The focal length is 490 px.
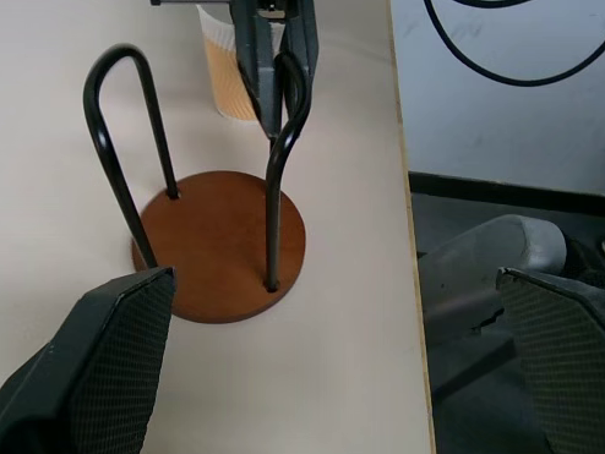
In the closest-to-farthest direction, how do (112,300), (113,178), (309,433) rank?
(112,300) < (113,178) < (309,433)

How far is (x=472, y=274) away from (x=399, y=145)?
172 mm

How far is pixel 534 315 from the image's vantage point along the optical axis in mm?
92

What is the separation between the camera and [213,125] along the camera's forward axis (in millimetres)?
360

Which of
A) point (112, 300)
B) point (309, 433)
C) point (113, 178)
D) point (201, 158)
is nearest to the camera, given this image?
point (112, 300)

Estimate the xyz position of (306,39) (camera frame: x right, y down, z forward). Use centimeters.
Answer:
(0.2, -8.2, 21.4)

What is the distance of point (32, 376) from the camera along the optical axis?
2.38 inches

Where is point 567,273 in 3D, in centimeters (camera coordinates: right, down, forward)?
(22.9, 4.1, 42.0)

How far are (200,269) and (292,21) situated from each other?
0.145 metres

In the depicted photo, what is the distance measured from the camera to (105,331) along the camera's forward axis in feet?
0.222

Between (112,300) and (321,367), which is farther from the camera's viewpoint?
(321,367)

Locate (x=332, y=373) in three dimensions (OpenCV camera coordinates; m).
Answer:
(0.016, 0.081, 0.262)

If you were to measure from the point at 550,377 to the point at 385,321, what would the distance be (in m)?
0.200

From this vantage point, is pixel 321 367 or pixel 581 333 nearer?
pixel 581 333

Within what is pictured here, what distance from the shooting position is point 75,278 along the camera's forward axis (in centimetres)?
27.8

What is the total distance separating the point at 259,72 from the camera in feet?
0.665

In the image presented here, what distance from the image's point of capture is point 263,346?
10.48 inches

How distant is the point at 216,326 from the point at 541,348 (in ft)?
0.680

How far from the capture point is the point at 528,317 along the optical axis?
94 mm

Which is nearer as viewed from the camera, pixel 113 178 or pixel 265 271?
pixel 113 178

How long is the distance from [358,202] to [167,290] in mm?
245

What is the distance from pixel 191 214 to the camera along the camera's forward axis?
0.306 metres

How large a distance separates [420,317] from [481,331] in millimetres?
235
